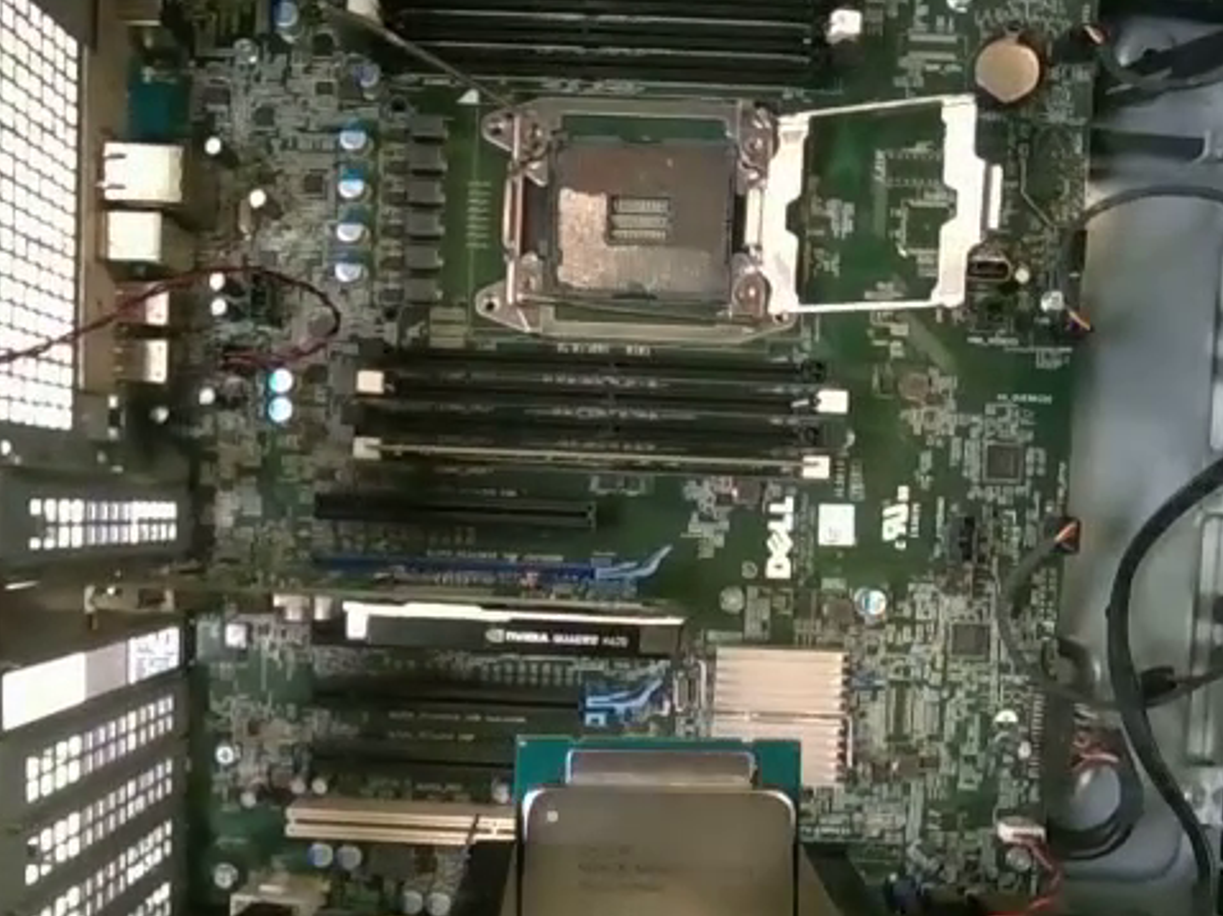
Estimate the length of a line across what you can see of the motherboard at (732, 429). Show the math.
True size: about 28.6 cm
Edge pixels: (190, 429), (1068, 429)
Apparent size = 1068 - 190 = 878 px
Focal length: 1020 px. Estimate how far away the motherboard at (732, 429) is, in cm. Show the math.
Depth = focal length * true size / apparent size = 1020 * 28.6 / 878 = 33.2 cm
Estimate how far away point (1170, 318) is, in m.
0.341
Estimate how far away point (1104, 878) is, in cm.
34.1
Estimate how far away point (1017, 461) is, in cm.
32.9
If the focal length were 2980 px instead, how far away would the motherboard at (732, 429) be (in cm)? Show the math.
Depth = focal length * true size / apparent size = 2980 * 28.6 / 878 = 97.1 cm
